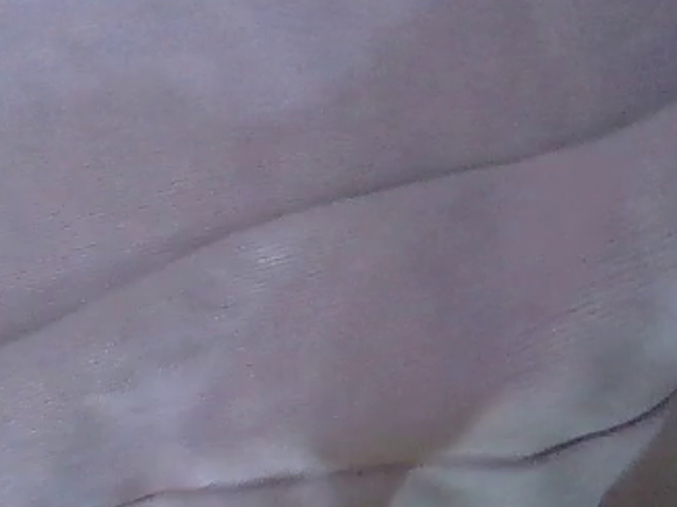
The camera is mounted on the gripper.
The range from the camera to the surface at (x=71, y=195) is 12 centimeters.
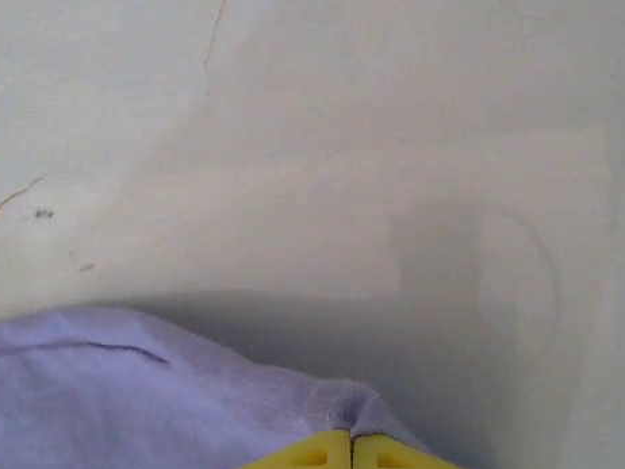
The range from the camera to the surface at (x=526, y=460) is 15 centimeters.
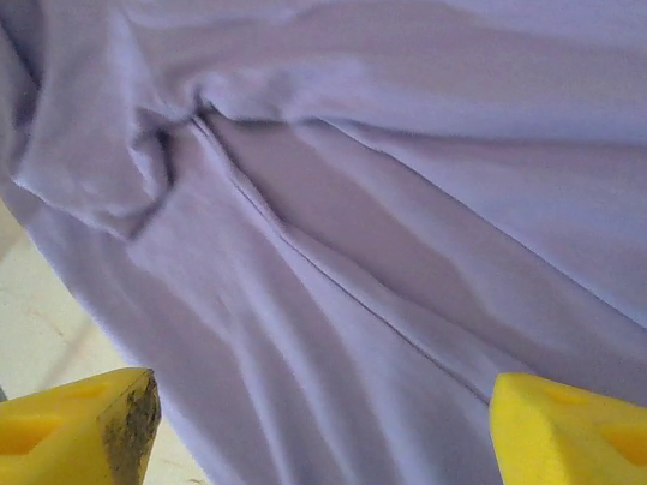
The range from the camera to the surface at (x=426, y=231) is 19 centimeters.
